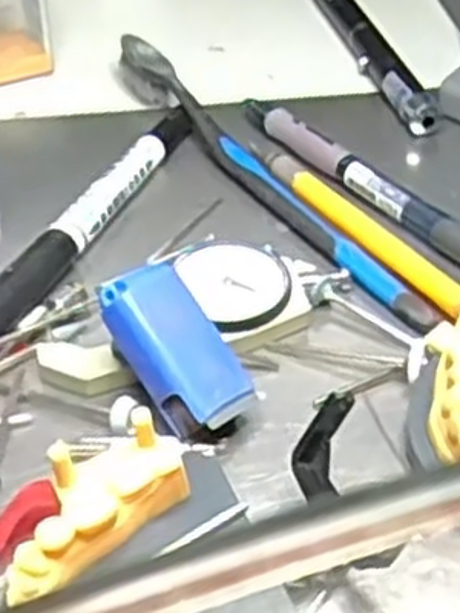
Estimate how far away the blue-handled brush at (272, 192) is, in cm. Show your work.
Edge pixels: (121, 48), (422, 332)
Actual size parallel to the image plane ≈ 14.4 cm
Size in pixels = √((422 − 121)² + (332 − 48)²) = 414 px
Focal length ≈ 1030 px
Distance = focal length × actual size ÷ size in pixels = 1030 × 14.4 ÷ 414 = 35.8 cm
